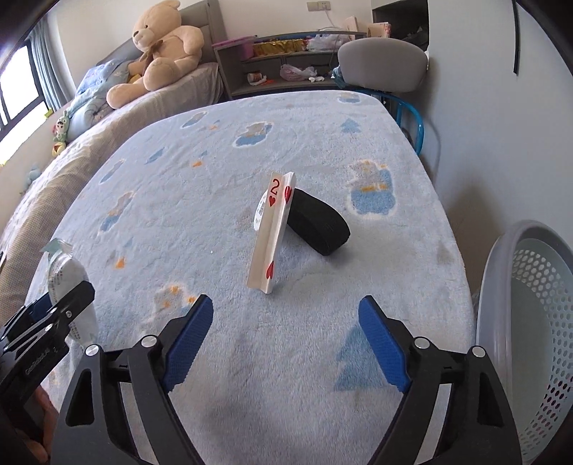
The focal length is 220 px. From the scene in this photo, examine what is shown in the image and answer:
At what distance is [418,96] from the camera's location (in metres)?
0.684

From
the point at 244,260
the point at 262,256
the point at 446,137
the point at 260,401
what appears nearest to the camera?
the point at 260,401

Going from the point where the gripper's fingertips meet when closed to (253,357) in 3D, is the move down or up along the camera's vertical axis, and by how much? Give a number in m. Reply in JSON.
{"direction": "down", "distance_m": 0.040}

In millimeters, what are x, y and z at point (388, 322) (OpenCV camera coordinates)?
(44, 36, 83)

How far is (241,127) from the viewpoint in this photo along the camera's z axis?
1.100 ft

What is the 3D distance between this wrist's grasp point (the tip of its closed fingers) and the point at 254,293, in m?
0.037

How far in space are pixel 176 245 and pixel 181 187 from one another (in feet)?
0.322

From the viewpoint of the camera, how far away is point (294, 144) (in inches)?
10.73

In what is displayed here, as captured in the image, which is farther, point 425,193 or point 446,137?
point 446,137

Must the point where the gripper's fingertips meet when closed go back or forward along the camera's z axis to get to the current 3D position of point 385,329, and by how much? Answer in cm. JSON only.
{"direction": "back", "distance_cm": 5.0}

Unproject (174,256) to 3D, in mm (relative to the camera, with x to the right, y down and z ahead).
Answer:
(-106, 16, 188)

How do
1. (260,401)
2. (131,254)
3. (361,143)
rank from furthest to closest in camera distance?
(361,143) > (131,254) > (260,401)

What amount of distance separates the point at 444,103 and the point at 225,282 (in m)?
0.853

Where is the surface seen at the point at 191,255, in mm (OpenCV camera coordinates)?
(-86, 14, 185)

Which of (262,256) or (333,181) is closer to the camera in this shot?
(262,256)

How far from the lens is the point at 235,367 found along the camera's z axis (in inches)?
4.88

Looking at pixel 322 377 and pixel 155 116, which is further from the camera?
pixel 155 116

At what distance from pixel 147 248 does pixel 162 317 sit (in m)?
0.086

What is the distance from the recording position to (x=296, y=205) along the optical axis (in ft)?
0.520

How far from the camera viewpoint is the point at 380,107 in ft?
1.098

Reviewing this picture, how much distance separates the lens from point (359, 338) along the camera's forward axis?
12.5 cm

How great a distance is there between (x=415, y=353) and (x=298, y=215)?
119mm

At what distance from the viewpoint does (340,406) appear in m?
0.101

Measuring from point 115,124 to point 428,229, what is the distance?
0.942 m

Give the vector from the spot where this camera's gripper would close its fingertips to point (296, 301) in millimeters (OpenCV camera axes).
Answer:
(6, 6, 18)

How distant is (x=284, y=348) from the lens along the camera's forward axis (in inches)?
5.07

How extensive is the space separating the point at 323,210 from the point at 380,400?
0.132 m
